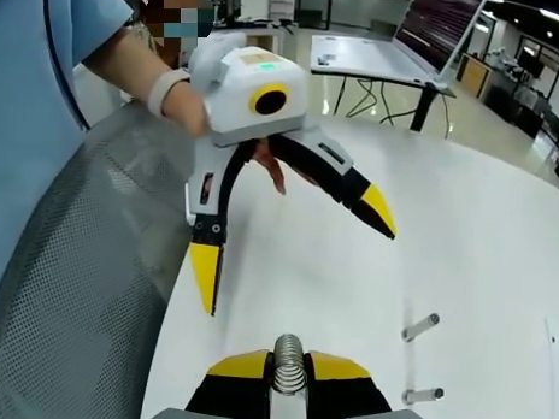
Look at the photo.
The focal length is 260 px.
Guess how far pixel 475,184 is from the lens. About 40.9 cm.
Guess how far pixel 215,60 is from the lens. About 14.8 cm.
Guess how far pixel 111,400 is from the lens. About 17.1 cm.
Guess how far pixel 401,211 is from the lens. About 35.0 cm.
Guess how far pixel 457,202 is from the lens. About 36.9 cm.
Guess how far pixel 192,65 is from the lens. About 15.4 cm.
